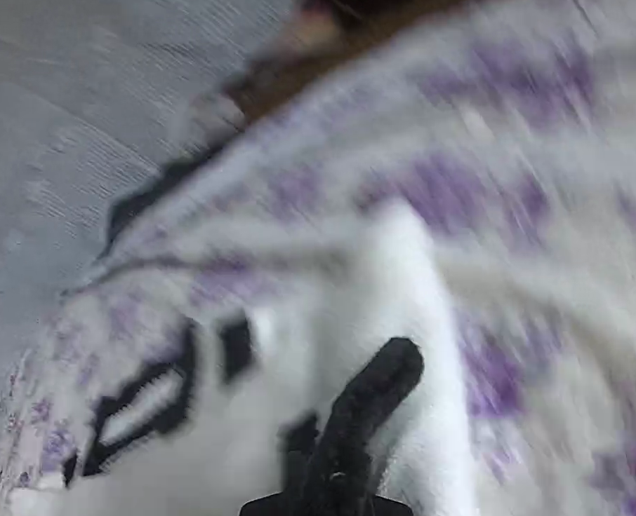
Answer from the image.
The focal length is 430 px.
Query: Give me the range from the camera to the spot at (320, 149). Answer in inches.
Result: 10.6in
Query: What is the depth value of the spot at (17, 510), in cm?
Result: 24.7cm
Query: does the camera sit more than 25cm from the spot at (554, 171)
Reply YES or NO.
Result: NO
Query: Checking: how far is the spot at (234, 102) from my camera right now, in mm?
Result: 540mm
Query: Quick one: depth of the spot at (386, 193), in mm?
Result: 212mm
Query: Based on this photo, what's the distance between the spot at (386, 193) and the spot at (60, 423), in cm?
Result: 38.9cm
